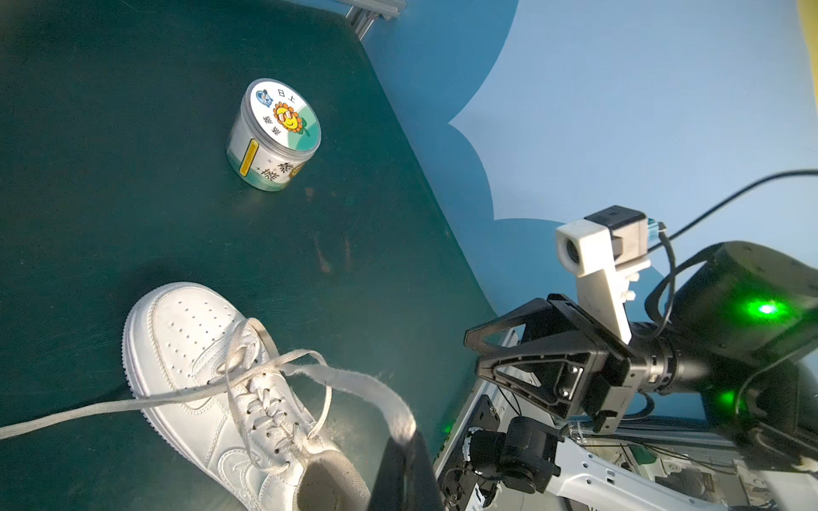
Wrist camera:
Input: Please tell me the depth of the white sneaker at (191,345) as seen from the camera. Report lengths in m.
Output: about 0.233 m
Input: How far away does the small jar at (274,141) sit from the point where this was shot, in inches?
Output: about 11.6 in
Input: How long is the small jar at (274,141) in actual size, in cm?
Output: about 11.1 cm
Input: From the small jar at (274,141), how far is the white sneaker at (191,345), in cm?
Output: about 19.6 cm
